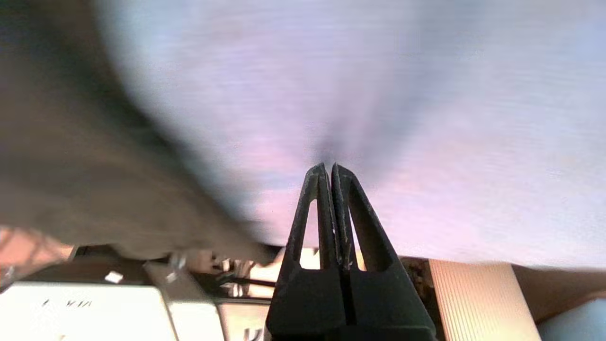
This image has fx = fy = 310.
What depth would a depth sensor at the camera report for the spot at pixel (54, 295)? About 36.9 centimeters.
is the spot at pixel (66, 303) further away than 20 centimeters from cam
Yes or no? Yes.
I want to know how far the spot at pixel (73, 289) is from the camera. About 37.0 centimeters.
